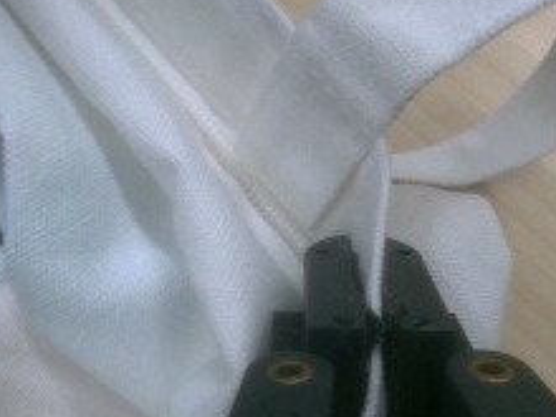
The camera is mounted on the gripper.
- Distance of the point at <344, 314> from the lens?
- 7.8 centimetres
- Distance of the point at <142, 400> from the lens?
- 12.1 centimetres
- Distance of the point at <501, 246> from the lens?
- 16.3 centimetres
